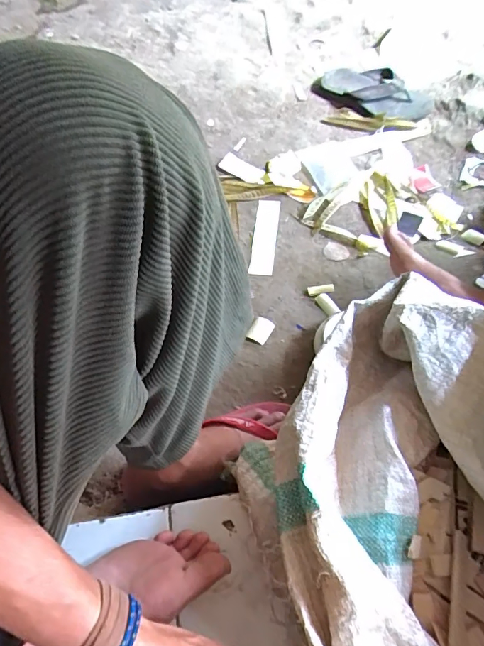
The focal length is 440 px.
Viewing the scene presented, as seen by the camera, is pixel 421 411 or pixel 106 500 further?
pixel 106 500

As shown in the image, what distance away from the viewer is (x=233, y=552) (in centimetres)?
45.0

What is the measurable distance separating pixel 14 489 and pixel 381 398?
0.34m

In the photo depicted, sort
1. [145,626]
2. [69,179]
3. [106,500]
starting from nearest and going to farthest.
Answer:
[69,179]
[145,626]
[106,500]

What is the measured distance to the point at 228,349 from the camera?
476 mm

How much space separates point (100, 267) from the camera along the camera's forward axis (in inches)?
8.16

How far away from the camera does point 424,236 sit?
2.695ft

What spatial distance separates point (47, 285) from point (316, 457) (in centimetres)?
27.9

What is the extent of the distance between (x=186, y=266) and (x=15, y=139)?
11.2cm

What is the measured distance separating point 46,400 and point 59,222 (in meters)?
0.10

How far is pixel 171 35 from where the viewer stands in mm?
1186

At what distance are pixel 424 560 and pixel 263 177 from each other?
0.74 m

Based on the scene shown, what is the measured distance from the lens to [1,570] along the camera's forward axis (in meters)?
0.25

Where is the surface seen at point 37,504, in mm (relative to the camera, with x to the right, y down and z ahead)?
(-131, 117, 280)

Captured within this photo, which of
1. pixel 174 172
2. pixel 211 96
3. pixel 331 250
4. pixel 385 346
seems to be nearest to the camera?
pixel 174 172

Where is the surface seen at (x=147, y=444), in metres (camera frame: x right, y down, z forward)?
(-0.089, 0.115, 0.413)

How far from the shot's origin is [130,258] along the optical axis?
0.680 ft

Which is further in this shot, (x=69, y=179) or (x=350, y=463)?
(x=350, y=463)

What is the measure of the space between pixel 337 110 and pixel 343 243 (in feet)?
1.24

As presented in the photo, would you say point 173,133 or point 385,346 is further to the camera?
point 385,346

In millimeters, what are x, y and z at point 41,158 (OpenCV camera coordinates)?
(-79, -65, 171)

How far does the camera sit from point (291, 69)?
1078mm

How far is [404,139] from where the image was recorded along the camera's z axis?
0.95 meters
